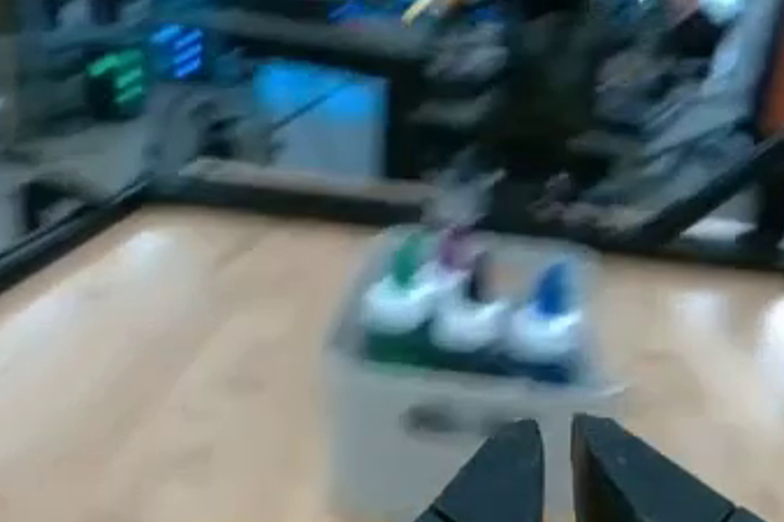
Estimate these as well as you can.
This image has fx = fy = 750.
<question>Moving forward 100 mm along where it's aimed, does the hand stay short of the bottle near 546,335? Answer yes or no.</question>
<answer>yes</answer>
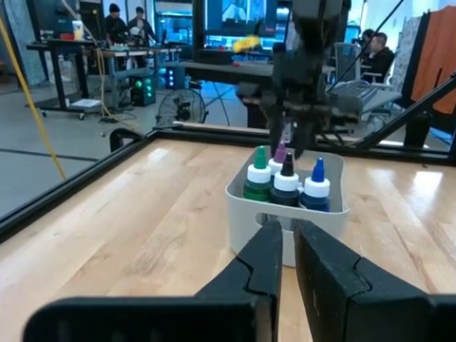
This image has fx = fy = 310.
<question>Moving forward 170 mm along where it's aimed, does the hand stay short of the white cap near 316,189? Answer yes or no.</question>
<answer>yes</answer>
